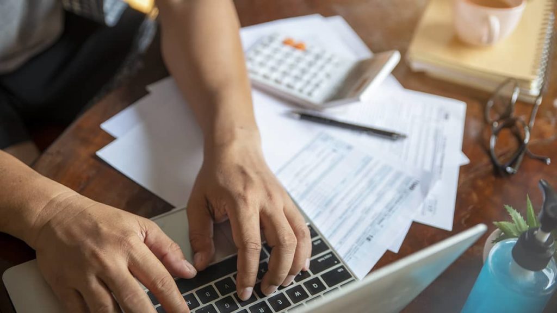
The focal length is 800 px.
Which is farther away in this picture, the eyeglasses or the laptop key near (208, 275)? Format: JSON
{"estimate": "eyeglasses"}
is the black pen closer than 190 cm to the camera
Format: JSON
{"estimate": true}
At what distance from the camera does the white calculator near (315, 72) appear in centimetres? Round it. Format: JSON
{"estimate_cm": 100}
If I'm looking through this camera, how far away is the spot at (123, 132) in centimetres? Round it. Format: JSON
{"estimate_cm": 92}
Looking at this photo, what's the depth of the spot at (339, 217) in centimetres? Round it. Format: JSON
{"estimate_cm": 86}
